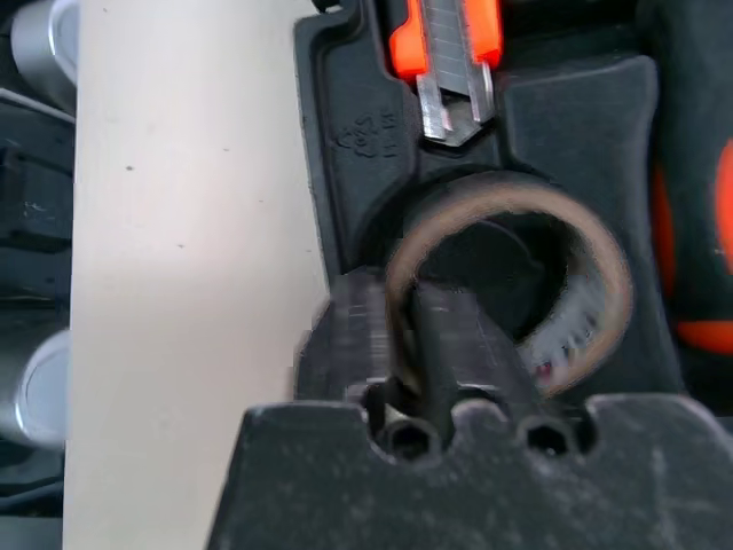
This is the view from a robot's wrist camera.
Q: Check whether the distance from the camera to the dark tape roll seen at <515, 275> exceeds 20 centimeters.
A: No.
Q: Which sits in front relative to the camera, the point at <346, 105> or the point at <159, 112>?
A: Going with the point at <346, 105>.
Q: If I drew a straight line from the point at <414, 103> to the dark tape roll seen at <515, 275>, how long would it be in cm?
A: It comes to 4.6 centimeters.
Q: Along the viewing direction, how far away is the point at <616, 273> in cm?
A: 9.1 centimeters from the camera.
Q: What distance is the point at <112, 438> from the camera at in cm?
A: The depth is 14.6 centimeters.
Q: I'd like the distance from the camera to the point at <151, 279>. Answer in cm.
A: I'd say 14.7 centimeters.
